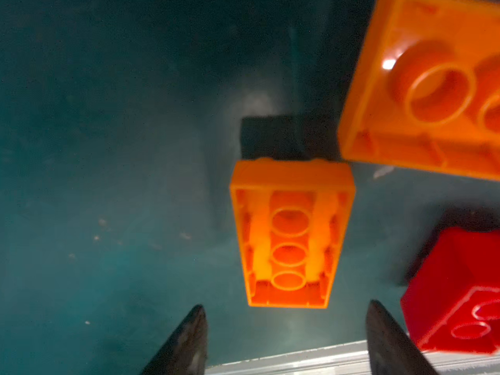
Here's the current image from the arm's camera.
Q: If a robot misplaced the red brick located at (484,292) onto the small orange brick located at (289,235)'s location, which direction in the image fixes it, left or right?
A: right
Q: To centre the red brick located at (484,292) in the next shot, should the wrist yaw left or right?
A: right
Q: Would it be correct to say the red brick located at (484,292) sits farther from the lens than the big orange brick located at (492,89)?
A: yes
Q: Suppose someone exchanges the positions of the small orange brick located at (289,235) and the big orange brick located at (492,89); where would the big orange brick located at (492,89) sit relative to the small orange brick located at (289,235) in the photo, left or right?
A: left
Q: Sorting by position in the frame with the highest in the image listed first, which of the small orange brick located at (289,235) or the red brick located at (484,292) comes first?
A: the small orange brick
